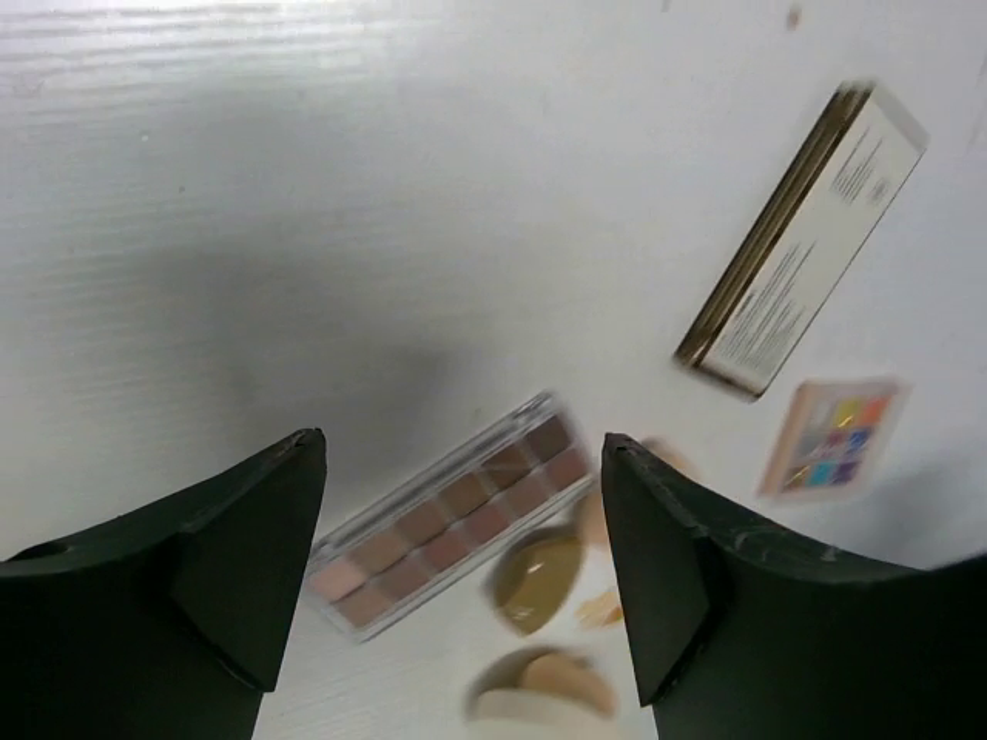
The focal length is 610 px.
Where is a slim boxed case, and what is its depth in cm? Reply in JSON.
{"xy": [802, 239], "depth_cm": 25.0}
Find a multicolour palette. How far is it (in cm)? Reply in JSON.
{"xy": [833, 437], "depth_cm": 32.9}
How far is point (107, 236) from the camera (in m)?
0.171
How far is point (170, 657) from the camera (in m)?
0.078
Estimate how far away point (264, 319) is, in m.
0.197
